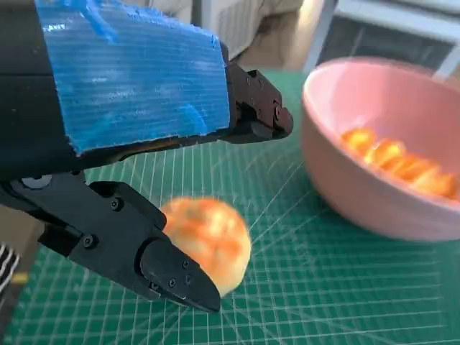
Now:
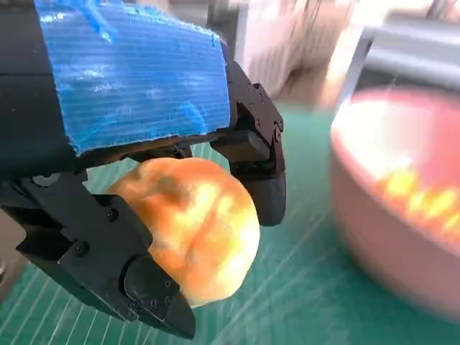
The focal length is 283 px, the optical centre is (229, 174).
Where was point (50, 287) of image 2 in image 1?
hidden
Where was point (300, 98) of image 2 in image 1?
[272, 50]
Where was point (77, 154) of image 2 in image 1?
on the gripper
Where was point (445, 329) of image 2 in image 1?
[388, 244]
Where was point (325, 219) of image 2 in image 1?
[299, 169]
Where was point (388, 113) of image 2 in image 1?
[351, 74]
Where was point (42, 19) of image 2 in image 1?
moved
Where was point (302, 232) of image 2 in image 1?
[280, 181]
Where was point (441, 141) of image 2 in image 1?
[394, 97]
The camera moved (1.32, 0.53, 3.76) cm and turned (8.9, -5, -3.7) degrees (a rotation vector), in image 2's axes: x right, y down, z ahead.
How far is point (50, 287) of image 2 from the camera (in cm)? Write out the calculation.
Same point in image 1: hidden, so can't triangulate
Depth by eye ≈ 18.6 cm
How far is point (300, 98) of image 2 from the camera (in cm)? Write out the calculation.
Same point in image 1: (272, 50)
Lens distortion: small
Corrected for the turn = (272, 50) rotated by (-8.9, 5, 3.7) degrees = (301, 101)
Shift in y = 101 - 98 = 3 px, too small to triangulate
Depth by eye ≈ 221.1 cm
